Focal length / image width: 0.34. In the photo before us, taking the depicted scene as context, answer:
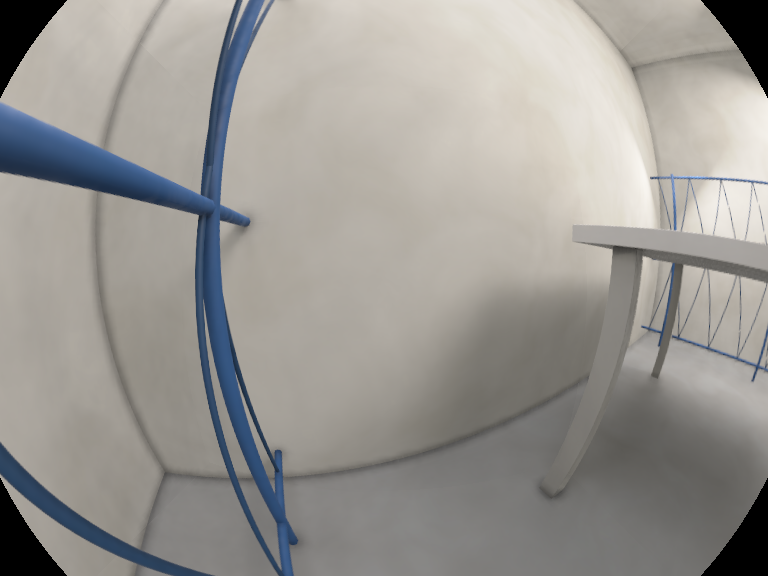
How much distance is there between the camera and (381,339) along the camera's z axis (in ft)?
2.003

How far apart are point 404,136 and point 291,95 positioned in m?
0.283

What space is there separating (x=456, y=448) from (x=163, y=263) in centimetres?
100.4

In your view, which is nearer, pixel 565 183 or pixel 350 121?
pixel 350 121

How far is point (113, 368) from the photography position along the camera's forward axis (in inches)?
14.68

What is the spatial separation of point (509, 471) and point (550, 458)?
0.562 feet

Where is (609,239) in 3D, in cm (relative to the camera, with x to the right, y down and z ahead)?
(45.7, -9.8, 37.5)

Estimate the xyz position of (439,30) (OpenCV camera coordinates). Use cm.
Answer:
(17.1, -79.5, 49.9)

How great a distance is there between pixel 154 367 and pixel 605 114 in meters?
2.226

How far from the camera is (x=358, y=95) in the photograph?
1.587 feet

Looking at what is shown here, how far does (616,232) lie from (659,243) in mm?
101

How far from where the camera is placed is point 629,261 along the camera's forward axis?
0.347 metres

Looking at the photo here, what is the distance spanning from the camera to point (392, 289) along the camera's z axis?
0.597 m

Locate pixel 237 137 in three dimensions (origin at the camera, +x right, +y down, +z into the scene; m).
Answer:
(-0.311, -0.319, 0.421)

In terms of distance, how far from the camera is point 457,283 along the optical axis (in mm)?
654

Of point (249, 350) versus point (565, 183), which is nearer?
point (249, 350)

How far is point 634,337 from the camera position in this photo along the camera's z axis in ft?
4.552

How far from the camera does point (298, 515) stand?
0.465 m

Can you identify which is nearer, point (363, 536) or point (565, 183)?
point (363, 536)

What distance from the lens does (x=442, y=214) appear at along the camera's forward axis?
23.82 inches

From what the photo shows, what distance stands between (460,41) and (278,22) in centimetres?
54.7
